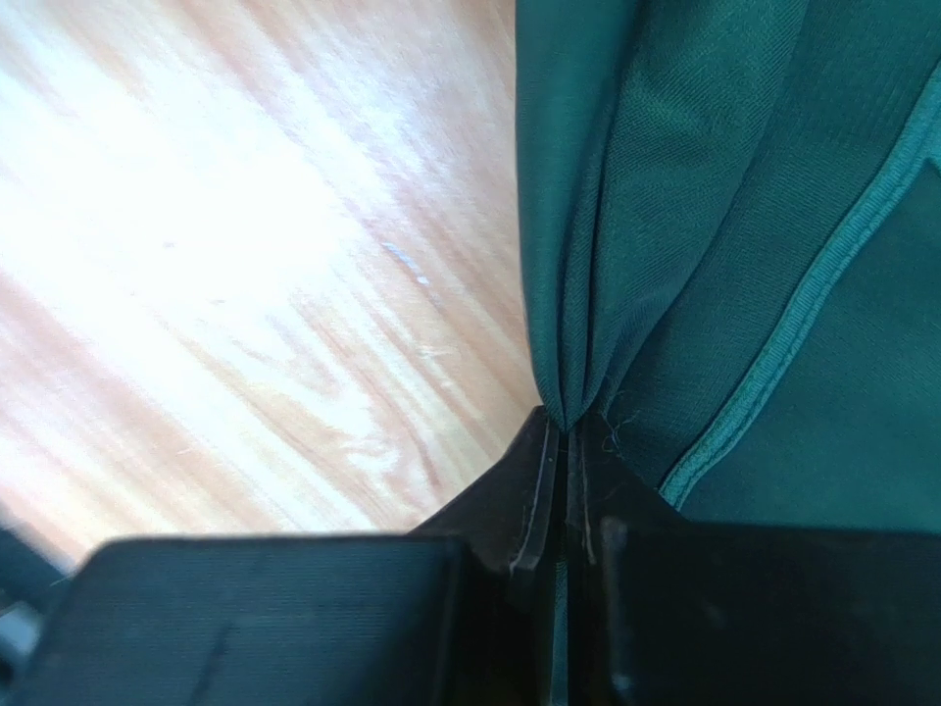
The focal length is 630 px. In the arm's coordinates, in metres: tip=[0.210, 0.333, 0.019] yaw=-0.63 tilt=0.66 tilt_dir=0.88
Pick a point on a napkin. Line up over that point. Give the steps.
Napkin: at (900, 368)
Spot straight below the gripper: (558, 417)
Gap right in the image: about 0.083 m
Gap up in the image: about 0.011 m
Image right, in the arm's axes = (cos(yaw), sin(yaw)) = (cos(-0.63), sin(-0.63)) = (0.808, -0.589)
Image up, in the arm's axes = (-sin(yaw), cos(yaw)) = (0.589, 0.808)
Move = gap right * image right + gap up * image up = 0.083 * (0.808, -0.589) + 0.011 * (0.589, 0.808) = (0.074, -0.040) m
New position = tip + move = (0.210, 0.333) + (0.074, -0.040) = (0.284, 0.293) m
Distance to move = sqrt(0.074^2 + (-0.040)^2) = 0.084 m
Already lined up (within 0.02 m)? 0.084 >= 0.02, so no
